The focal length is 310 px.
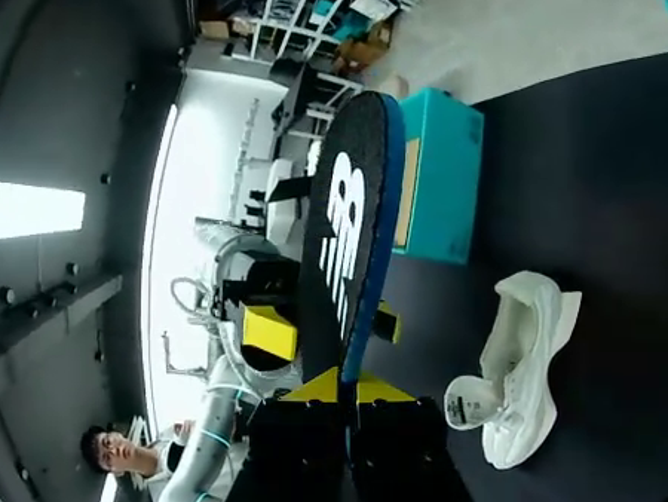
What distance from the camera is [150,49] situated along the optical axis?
11.741 feet

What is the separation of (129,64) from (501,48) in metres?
4.776

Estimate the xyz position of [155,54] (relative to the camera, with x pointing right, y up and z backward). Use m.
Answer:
(-2.996, 3.228, -3.767)

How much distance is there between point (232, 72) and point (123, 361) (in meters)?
5.120

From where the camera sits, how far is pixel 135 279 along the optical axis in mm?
4248

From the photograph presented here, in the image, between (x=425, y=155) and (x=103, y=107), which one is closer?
(x=425, y=155)

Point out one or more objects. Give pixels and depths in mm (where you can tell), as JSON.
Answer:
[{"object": "shoe", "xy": [520, 364], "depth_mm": 288}, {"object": "insole", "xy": [349, 223]}]

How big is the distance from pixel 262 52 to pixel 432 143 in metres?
4.925

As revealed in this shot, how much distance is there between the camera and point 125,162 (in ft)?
13.038

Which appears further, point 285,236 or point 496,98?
point 285,236

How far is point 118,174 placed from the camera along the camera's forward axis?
3956mm

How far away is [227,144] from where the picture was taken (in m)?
4.476

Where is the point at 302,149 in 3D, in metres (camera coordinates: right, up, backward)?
(-0.502, 1.569, -4.638)

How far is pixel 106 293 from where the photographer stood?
3.552 metres

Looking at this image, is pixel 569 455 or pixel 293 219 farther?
pixel 293 219

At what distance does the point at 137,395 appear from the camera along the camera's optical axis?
4325 millimetres

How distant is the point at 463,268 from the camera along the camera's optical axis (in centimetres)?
54.4

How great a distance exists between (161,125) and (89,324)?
3.284 m
